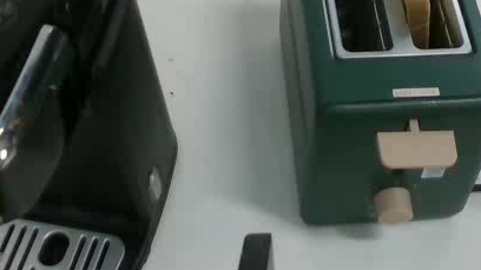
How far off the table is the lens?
50.7 centimeters.
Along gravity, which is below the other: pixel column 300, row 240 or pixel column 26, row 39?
Pixel column 300, row 240.
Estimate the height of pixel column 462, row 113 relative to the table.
14.9 centimeters.
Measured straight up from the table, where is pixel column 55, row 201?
4.0 centimeters.
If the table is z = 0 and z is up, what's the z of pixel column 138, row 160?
9.3 centimeters.
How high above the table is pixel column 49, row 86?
23.6 centimeters.
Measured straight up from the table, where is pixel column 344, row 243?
0.0 centimeters.
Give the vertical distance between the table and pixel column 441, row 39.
13.2 centimeters.
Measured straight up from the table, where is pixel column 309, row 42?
15.5 centimeters.
